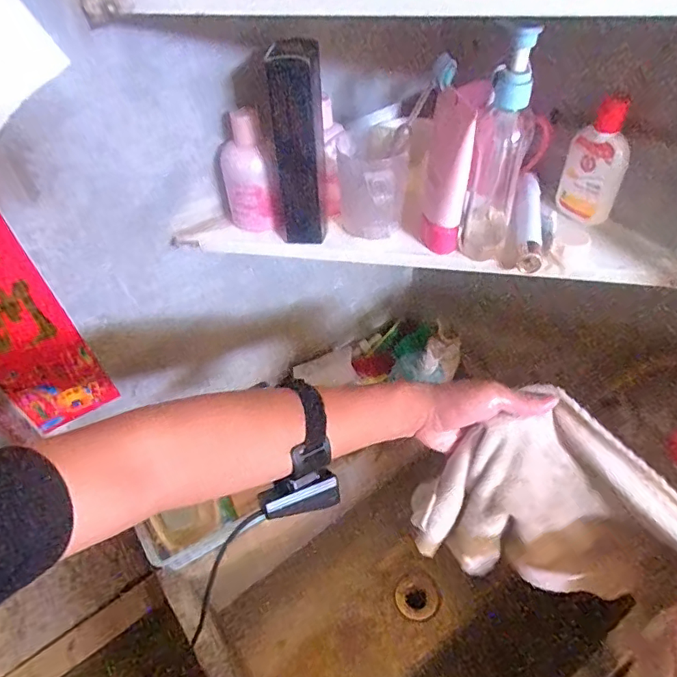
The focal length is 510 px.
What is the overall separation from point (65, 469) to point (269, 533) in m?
0.53

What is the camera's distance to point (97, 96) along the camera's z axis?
0.43 metres

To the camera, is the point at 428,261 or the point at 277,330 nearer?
the point at 428,261

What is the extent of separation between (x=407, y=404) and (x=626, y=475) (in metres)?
0.20

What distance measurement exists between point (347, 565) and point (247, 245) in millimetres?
614

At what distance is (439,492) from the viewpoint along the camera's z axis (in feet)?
1.67

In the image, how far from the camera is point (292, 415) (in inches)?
16.33

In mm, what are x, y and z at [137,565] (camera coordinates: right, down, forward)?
(-540, 608, 1368)

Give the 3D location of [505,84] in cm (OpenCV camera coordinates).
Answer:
(13.2, -20.2, 40.5)

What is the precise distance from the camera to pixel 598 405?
2.252 feet

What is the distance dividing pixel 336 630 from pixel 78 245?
2.315 ft

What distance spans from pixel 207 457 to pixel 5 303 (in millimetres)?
286

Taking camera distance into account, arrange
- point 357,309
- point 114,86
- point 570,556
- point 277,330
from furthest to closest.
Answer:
point 357,309 → point 277,330 → point 570,556 → point 114,86

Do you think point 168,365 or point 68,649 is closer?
point 168,365

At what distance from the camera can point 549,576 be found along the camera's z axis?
0.54 metres

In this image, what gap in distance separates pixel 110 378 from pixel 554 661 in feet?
2.44

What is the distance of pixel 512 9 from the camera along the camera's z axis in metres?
0.34

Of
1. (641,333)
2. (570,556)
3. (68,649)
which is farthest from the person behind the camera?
(68,649)

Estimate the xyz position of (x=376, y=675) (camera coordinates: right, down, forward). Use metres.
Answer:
(0.059, 0.525, 0.795)

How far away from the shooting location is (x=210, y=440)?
0.39 metres

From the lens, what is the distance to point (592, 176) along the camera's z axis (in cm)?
50.8

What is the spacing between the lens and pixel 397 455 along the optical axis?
0.95 meters

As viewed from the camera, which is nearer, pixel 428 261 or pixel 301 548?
pixel 428 261
